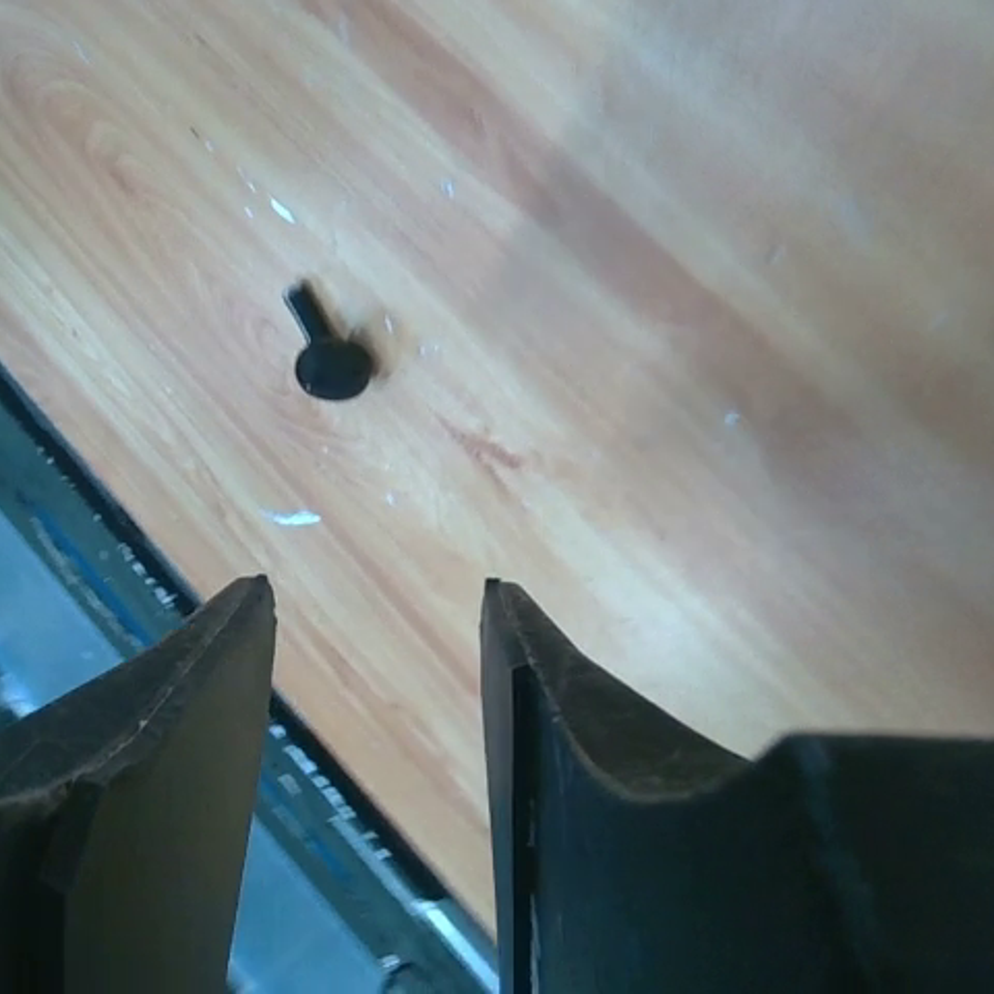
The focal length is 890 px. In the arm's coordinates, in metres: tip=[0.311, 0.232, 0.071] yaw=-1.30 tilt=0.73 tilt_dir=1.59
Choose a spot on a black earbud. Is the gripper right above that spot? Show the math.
Black earbud: pixel (334, 367)
Spot straight below the gripper: (568, 433)
Gap right in the picture ≈ -0.061 m
Gap up in the picture ≈ -0.005 m (as if seen from straight overhead; perspective puts the point's pixel above the landing spot)
Picture right, in the arm's axes = (cos(yaw), sin(yaw)) = (cos(-1.30), sin(-1.30)) = (0.267, -0.964)
Picture up, in the arm's axes = (-sin(yaw), cos(yaw)) = (0.964, 0.267)
Move = gap right × picture right + gap up × picture up = -0.061 × (0.267, -0.964) + (-0.005) × (0.964, 0.267) = (-0.021, 0.057) m
Target = tip + move = (0.311, 0.232) + (-0.021, 0.057) = (0.290, 0.289) m
Length of the move = √((-0.021)² + 0.057²) = 0.061 m
Lined up (within 0.02 m)? 0.061 ≥ 0.02, so no
